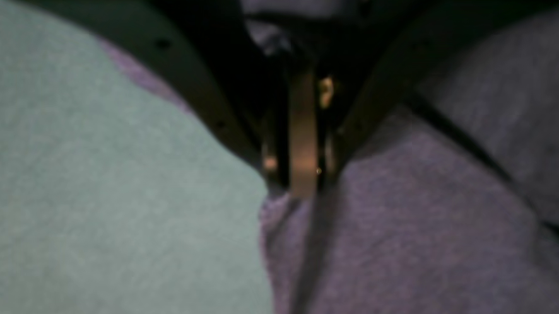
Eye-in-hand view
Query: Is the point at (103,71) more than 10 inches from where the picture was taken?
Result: Nope
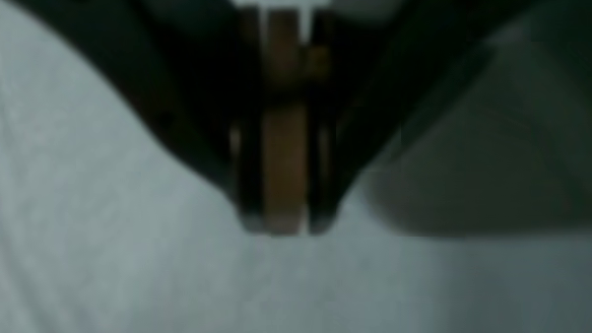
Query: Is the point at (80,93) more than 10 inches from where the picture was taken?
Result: Nope
